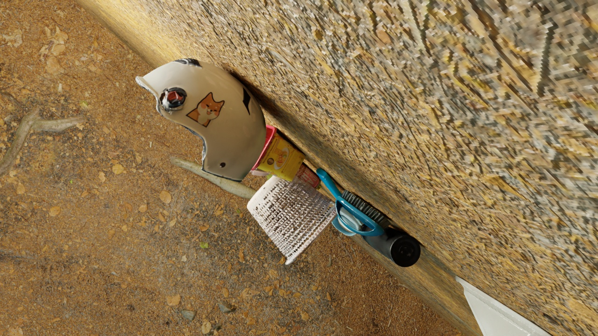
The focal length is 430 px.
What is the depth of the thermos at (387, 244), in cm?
102.7
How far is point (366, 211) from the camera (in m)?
0.94
